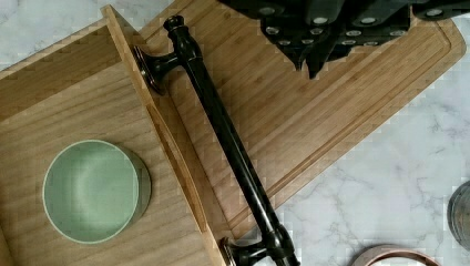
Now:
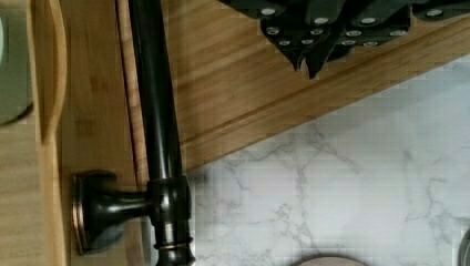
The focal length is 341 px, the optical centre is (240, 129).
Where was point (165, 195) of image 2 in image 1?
[276, 238]
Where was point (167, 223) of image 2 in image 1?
[284, 257]
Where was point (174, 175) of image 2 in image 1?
[274, 223]
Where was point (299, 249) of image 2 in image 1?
[352, 249]
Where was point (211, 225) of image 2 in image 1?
hidden
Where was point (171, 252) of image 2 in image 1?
out of view
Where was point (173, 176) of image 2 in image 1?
[274, 224]
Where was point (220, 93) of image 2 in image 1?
[269, 162]
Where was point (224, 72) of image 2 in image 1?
[268, 147]
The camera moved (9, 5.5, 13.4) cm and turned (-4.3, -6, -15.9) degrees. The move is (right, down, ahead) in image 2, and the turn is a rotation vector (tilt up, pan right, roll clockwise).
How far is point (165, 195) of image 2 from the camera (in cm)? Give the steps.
Same point in image 1: (276, 238)
Lens distortion: small
With the camera's turn undone = (276, 238) rotated by (4.3, 6, 15.9) degrees = (283, 222)
Shift in x = 283 - 165 = 118 px
Pixels from centre = 283 - 240 = 43 px
Depth = (focal length * move right - pixels from centre * move ahead) / shift = (341 * 9 - 43 * 13.4) / 118 = (3069 - 576.2) / 118 = 2492.8 / 118 = 21.1 cm
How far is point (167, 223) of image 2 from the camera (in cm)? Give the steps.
Same point in image 1: (284, 257)
Lens distortion: small
With the camera's turn undone = (284, 257) rotated by (4.3, 6, 15.9) degrees = (286, 242)
Shift in x = 286 - 167 = 119 px
Pixels from centre = 286 - 240 = 46 px
Depth = (focal length * move right - pixels from centre * move ahead) / shift = (341 * 9 - 46 * 13.4) / 119 = (3069 - 616.4) / 119 = 2452.6 / 119 = 20.6 cm
